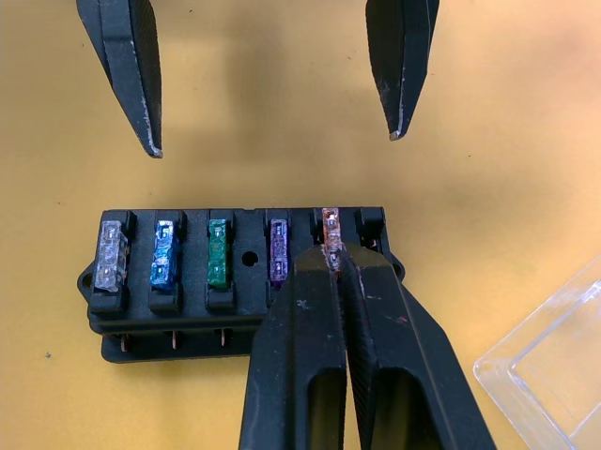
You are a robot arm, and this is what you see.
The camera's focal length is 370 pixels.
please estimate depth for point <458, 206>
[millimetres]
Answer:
About 162 millimeters.
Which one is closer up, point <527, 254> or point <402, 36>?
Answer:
Point <402, 36>.
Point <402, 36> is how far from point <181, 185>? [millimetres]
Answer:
About 98 millimeters.
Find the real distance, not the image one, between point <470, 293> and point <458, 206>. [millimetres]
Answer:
About 38 millimeters.
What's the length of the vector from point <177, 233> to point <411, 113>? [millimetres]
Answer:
About 86 millimeters.
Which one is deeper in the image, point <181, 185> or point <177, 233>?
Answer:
Point <181, 185>.
